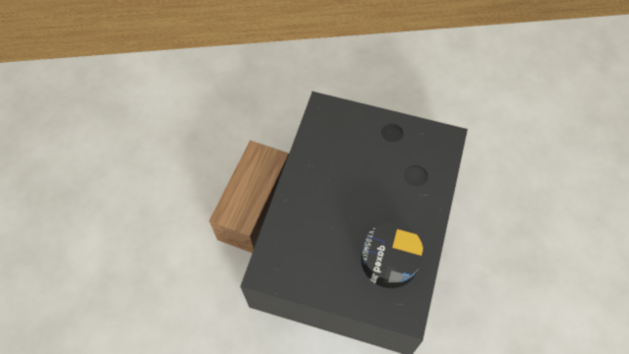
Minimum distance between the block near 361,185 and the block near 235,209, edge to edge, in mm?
4 millimeters.

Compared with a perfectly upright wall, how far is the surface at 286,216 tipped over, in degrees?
90°.

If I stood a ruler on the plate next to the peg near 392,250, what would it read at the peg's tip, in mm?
21 millimeters.

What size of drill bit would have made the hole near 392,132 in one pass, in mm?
19 millimeters.

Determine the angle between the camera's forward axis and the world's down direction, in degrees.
27°.

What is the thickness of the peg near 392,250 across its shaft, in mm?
45 millimeters.

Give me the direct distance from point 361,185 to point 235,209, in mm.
108 millimeters.

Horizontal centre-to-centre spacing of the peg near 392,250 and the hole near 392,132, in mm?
115 millimeters.

